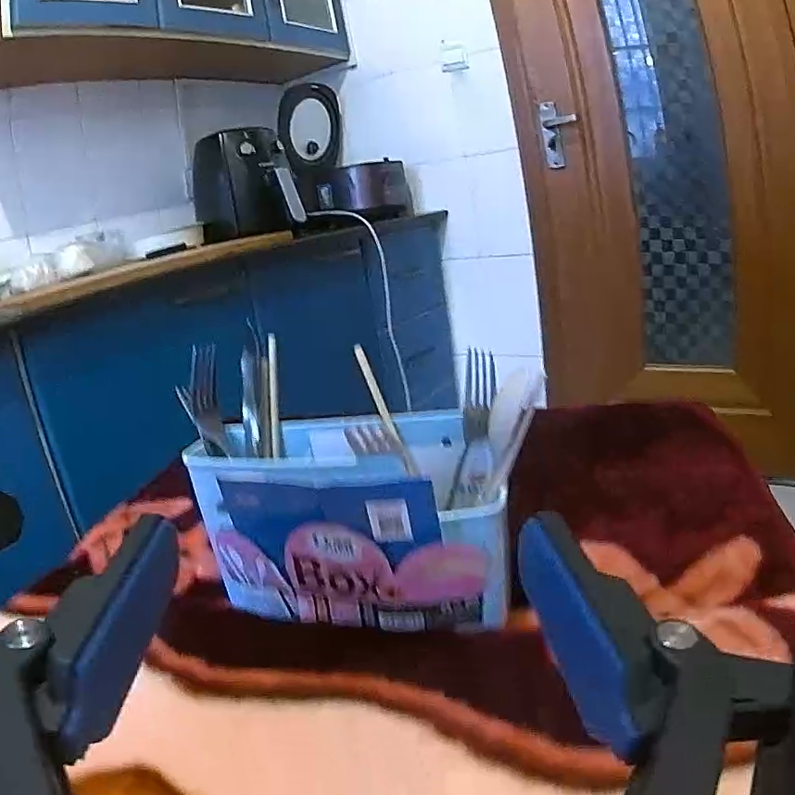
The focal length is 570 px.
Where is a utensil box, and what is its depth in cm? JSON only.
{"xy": [321, 533], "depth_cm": 29.4}
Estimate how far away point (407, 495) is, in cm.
27.2
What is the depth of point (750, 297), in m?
1.156
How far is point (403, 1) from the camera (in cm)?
144.1
